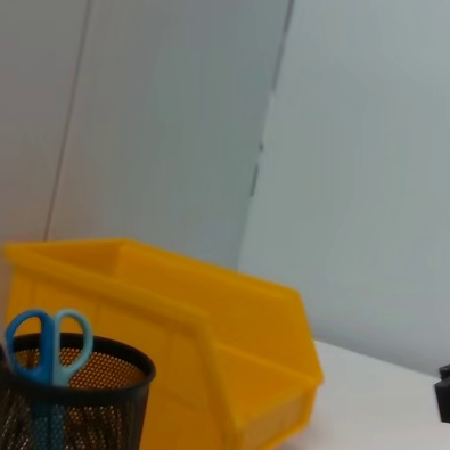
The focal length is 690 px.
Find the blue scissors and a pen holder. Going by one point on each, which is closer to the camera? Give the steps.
Blue scissors: pixel (49, 373), depth ≈ 36.6 cm
Pen holder: pixel (97, 412), depth ≈ 32.4 cm
Compare the depths: 32.4 < 36.6
Answer: pen holder
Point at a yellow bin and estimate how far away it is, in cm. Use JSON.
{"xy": [223, 333], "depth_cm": 56.6}
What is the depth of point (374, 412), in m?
0.654
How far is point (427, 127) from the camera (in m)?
0.845
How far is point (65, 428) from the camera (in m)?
0.321
